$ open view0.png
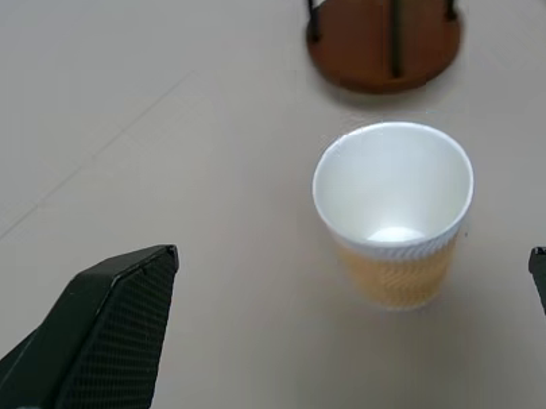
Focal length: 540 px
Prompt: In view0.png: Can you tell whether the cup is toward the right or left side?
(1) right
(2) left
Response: (1)

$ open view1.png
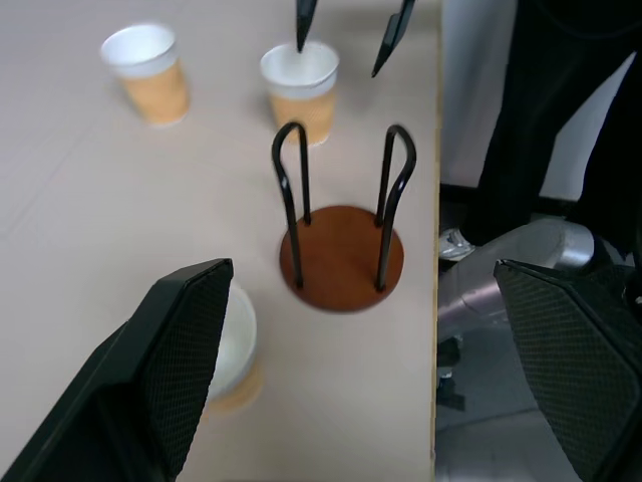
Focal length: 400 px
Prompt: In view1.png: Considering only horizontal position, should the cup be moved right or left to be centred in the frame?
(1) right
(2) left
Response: (1)

